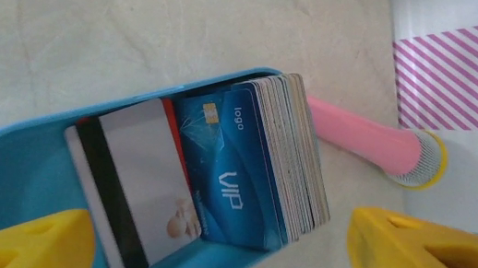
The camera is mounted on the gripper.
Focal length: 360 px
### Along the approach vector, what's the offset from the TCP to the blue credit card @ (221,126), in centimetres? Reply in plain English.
The blue credit card @ (221,126) lies ahead of the gripper tips, along the gripper axis, by 9.7 cm.

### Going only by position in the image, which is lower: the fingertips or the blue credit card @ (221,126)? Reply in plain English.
In the image, the fingertips appear lower than the blue credit card @ (221,126).

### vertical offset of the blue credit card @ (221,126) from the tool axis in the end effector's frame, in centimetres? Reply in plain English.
The TCP, moving up or down in the gripper's frame to center on the blue credit card @ (221,126), needs to go 2.9 cm down.

